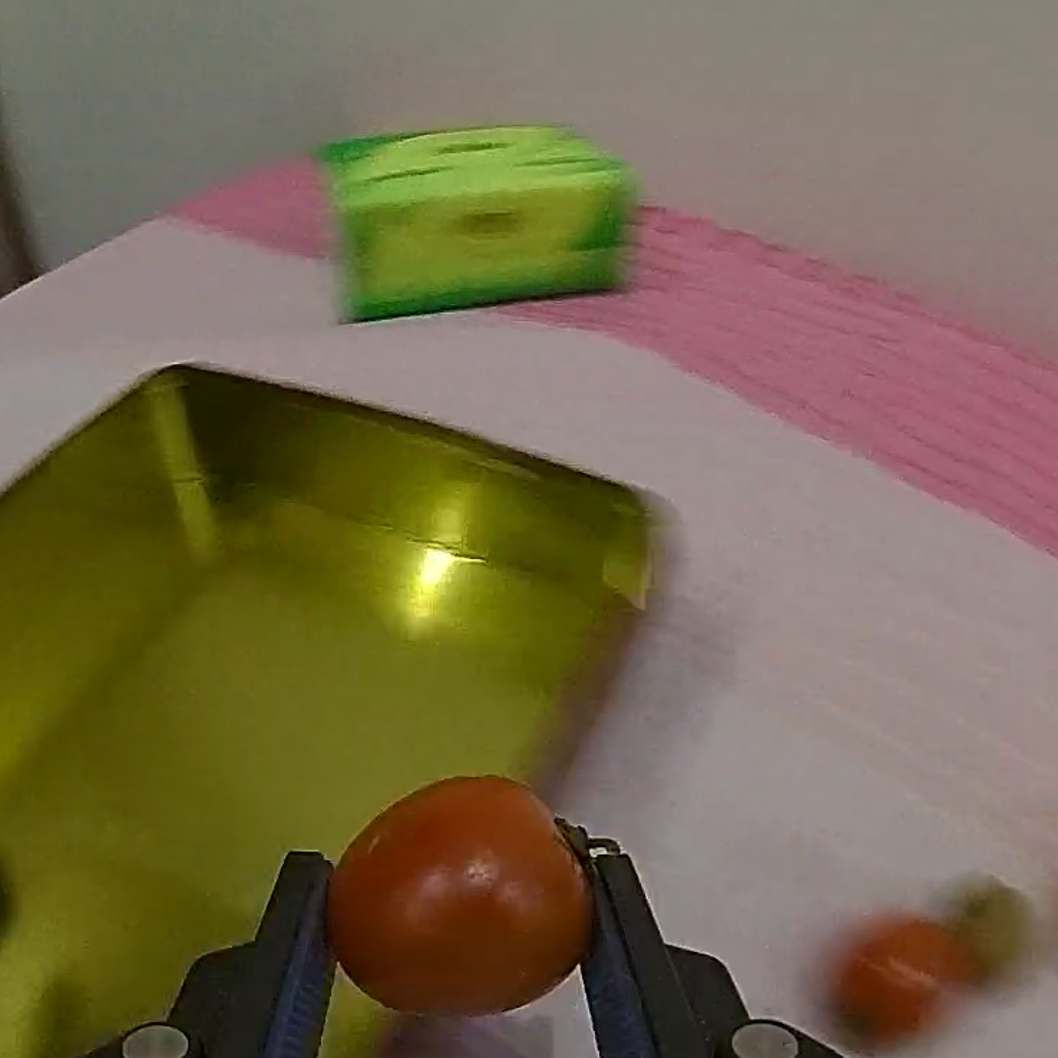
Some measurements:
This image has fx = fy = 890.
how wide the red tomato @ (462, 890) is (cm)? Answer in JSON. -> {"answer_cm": 3.2}
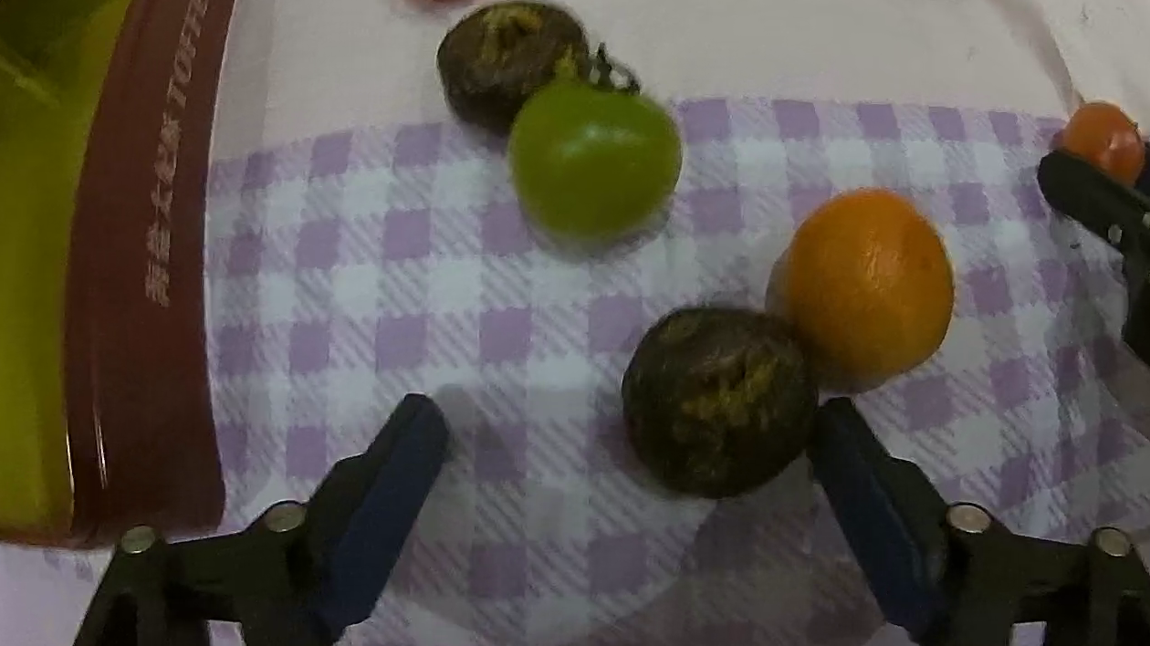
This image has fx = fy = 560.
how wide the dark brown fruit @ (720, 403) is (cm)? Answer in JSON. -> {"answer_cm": 4.0}
